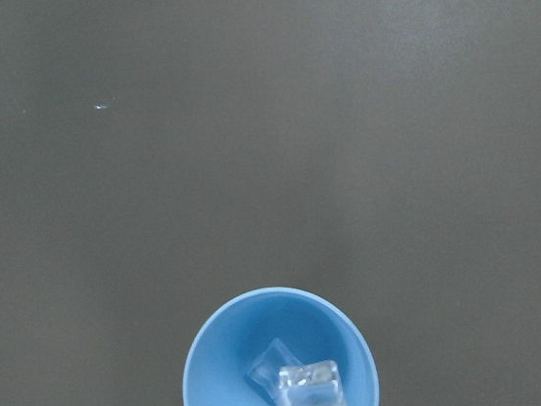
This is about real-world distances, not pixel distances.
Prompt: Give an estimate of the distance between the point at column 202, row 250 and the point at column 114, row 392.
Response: 96mm

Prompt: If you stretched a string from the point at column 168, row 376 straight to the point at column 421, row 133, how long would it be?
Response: 204mm

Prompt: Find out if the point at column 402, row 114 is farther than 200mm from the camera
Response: yes

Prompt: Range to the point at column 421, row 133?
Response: 265mm

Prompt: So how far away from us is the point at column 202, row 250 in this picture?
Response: 268mm

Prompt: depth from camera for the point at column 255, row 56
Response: 281mm

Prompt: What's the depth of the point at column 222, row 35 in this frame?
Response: 285mm

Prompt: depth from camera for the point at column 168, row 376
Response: 259mm

